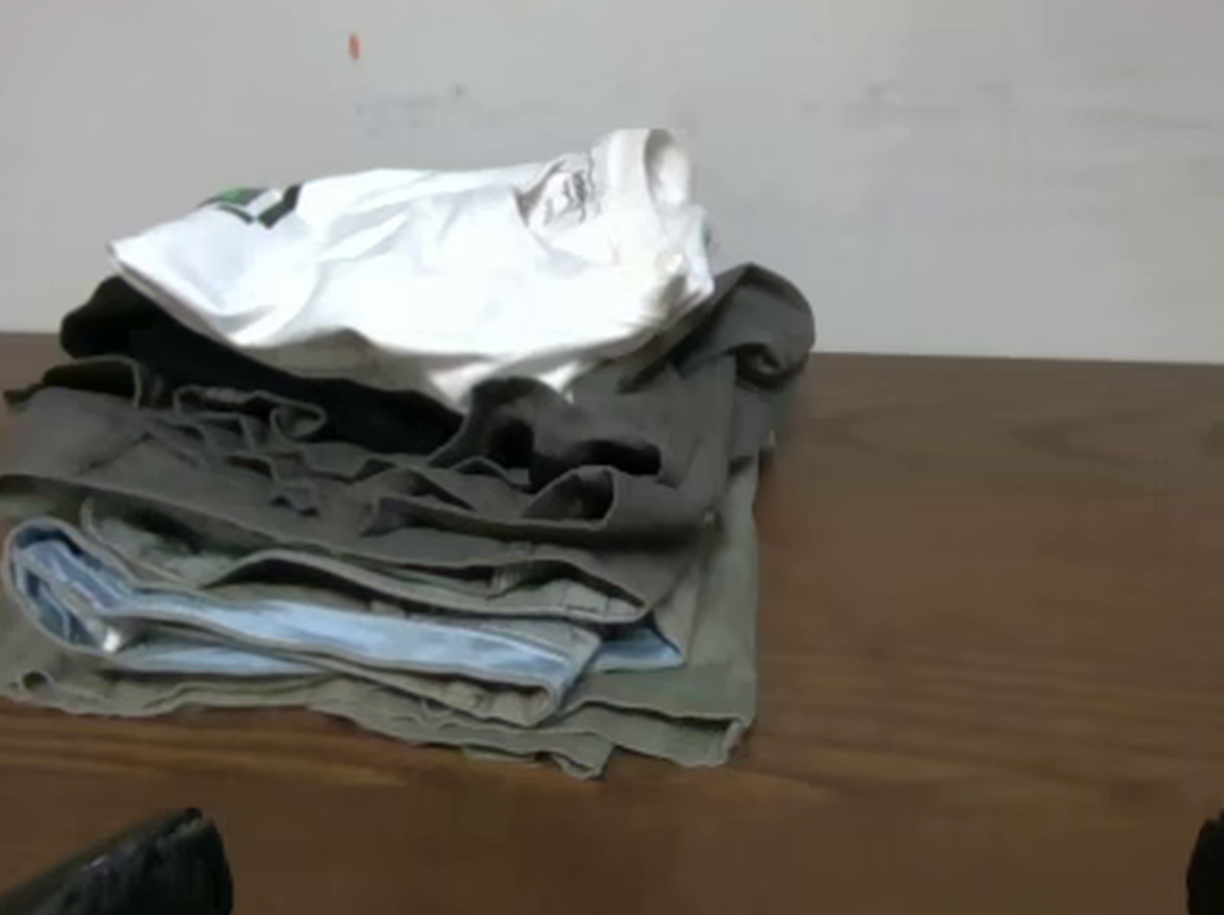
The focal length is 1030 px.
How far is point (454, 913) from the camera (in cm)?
27.9
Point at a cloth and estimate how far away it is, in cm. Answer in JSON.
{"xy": [432, 284], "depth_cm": 36.7}
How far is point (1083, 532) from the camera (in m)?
0.453
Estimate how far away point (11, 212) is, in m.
0.579
